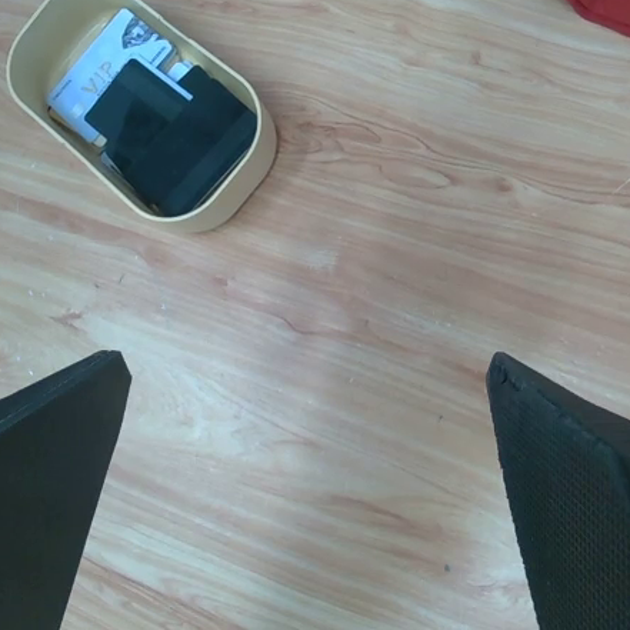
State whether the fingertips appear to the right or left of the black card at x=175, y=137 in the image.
right

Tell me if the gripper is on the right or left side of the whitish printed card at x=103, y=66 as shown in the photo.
right

